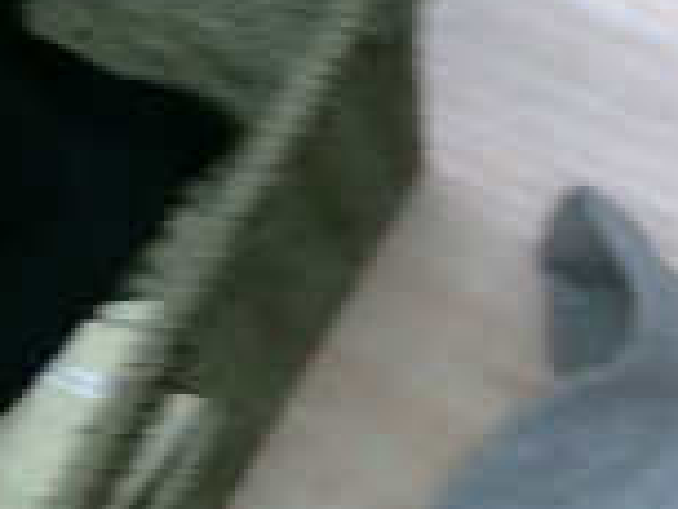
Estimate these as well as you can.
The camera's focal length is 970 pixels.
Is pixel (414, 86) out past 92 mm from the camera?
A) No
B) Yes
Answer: B
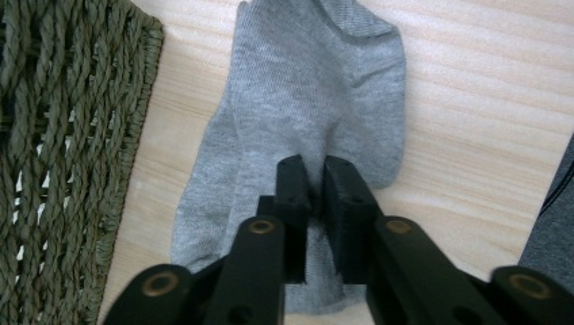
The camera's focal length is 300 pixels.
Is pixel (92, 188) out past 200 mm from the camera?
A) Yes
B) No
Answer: B
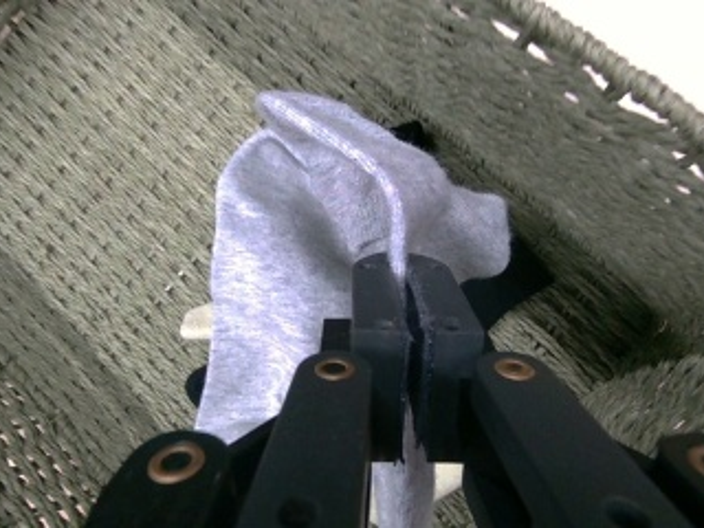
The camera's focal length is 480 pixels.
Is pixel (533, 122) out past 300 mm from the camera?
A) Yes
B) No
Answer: B
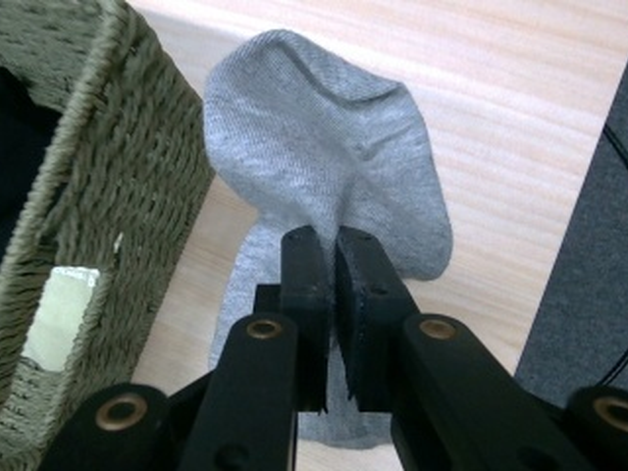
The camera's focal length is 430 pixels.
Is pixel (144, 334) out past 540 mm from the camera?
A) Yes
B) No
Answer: B
